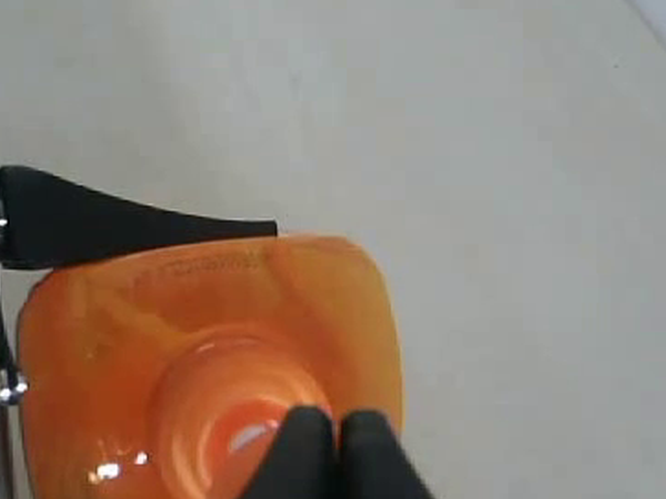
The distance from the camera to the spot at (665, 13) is 49.9 centimeters.
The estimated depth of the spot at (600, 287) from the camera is 43.3 centimeters.
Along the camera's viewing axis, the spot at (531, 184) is 45.2 centimeters out.
